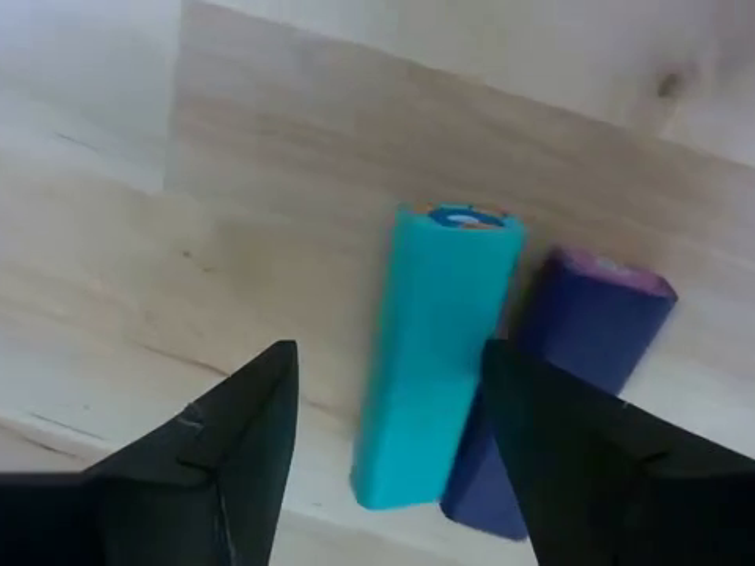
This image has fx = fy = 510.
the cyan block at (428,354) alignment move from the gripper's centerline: 0.2 inches to the right, then 0.1 inches up.
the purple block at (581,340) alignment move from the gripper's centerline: 1.4 inches to the right, then 0.3 inches up.
